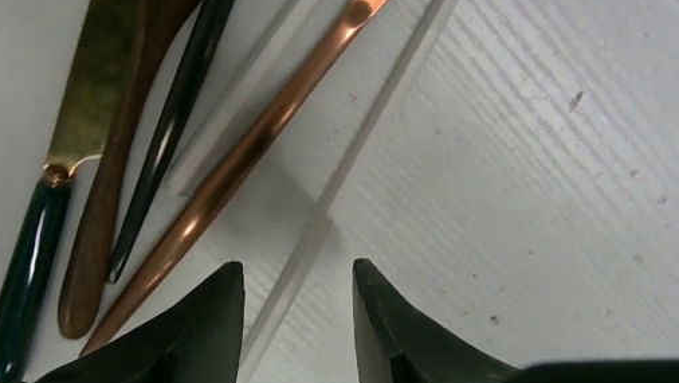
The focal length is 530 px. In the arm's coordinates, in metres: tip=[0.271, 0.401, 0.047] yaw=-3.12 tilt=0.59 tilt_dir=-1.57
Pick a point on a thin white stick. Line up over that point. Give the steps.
Thin white stick: pixel (322, 208)
Where the gripper would land: (299, 247)
Offset right in the image ~ 0.007 m
Offset up in the image ~ 0.012 m
Image right, in the arm's axes = (cos(yaw), sin(yaw)) = (cos(-3.12), sin(-3.12)) = (-1.000, -0.022)
Image up, in the arm's axes = (-sin(yaw), cos(yaw)) = (0.022, -1.000)
Move = offset right * image right + offset up * image up = 0.007 * (-1.000, -0.022) + 0.012 * (0.022, -1.000) = (-0.007, -0.012) m
Goal = tip + move = (0.271, 0.401) + (-0.007, -0.012) = (0.264, 0.389) m
Length of the move = sqrt((-0.007)**2 + (-0.012)**2) = 0.014 m
Lined up to begin with (within 0.02 m)? 0.014 < 0.02, so yes
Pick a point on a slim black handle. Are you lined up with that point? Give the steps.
Slim black handle: pixel (187, 78)
Where the gripper would land: (299, 247)
Offset right in the image ~ -0.029 m
Offset up in the image ~ 0.052 m
Image right, in the arm's axes = (cos(yaw), sin(yaw)) = (cos(-3.12), sin(-3.12)) = (-1.000, -0.022)
Image up, in the arm's axes = (-sin(yaw), cos(yaw)) = (0.022, -1.000)
Move = offset right * image right + offset up * image up = -0.029 * (-1.000, -0.022) + 0.052 * (0.022, -1.000) = (0.030, -0.051) m
Goal = tip + move = (0.271, 0.401) + (0.030, -0.051) = (0.301, 0.350) m
Length of the move = sqrt(0.030**2 + (-0.051)**2) = 0.059 m
Lined up (within 0.02 m)? 0.059 >= 0.02, so no
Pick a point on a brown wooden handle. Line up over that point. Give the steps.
Brown wooden handle: pixel (120, 172)
Where the gripper would land: (299, 247)
Offset right in the image ~ -0.051 m
Offset up in the image ~ 0.025 m
Image right, in the arm's axes = (cos(yaw), sin(yaw)) = (cos(-3.12), sin(-3.12)) = (-1.000, -0.022)
Image up, in the arm's axes = (-sin(yaw), cos(yaw)) = (0.022, -1.000)
Move = offset right * image right + offset up * image up = -0.051 * (-1.000, -0.022) + 0.025 * (0.022, -1.000) = (0.052, -0.024) m
Goal = tip + move = (0.271, 0.401) + (0.052, -0.024) = (0.323, 0.377) m
Length of the move = sqrt(0.052**2 + (-0.024)**2) = 0.057 m
Lined up to begin with (within 0.02 m)? 0.057 >= 0.02, so no
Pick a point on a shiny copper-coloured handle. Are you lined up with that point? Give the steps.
Shiny copper-coloured handle: pixel (287, 105)
Where the gripper would land: (299, 247)
Offset right in the image ~ -0.002 m
Offset up in the image ~ 0.044 m
Image right, in the arm's axes = (cos(yaw), sin(yaw)) = (cos(-3.12), sin(-3.12)) = (-1.000, -0.022)
Image up, in the arm's axes = (-sin(yaw), cos(yaw)) = (0.022, -1.000)
Move = offset right * image right + offset up * image up = -0.002 * (-1.000, -0.022) + 0.044 * (0.022, -1.000) = (0.003, -0.044) m
Goal = tip + move = (0.271, 0.401) + (0.003, -0.044) = (0.274, 0.357) m
Length of the move = sqrt(0.003**2 + (-0.044)**2) = 0.044 m
Lined up (within 0.02 m)? 0.044 >= 0.02, so no
